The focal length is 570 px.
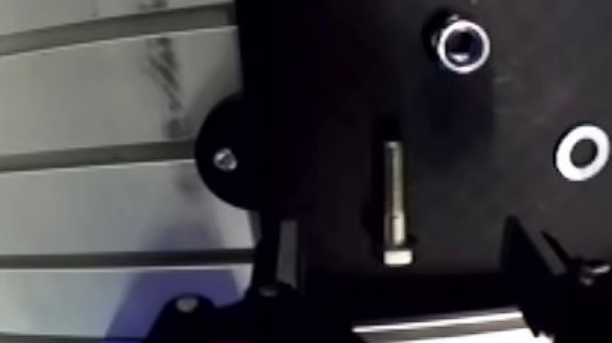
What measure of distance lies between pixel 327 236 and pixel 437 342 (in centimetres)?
8.5

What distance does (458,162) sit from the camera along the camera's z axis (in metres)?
0.210

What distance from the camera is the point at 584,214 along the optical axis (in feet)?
0.722

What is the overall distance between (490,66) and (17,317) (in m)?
0.246

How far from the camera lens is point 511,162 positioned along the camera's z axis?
0.688 ft

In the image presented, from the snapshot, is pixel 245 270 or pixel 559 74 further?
pixel 245 270

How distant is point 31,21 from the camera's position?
0.190 metres

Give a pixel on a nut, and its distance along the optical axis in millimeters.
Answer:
(458,43), 184 millimeters

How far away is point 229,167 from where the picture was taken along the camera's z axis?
20.5cm

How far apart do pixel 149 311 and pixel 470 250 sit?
0.475 feet

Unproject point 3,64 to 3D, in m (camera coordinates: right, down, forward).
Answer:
(-0.117, -0.042, 0.197)

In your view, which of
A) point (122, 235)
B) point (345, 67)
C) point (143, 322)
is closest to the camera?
point (345, 67)

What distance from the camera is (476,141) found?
0.206 m

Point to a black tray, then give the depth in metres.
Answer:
[318,25], 0.186 metres

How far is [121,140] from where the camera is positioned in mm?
211

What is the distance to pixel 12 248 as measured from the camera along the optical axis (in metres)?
0.235

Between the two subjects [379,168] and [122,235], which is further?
[122,235]

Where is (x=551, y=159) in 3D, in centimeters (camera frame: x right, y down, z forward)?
(9.6, -0.5, 20.9)

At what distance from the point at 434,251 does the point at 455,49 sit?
8.6 centimetres

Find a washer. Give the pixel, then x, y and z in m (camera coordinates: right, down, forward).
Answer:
(581, 153), at (0.109, -0.007, 0.207)
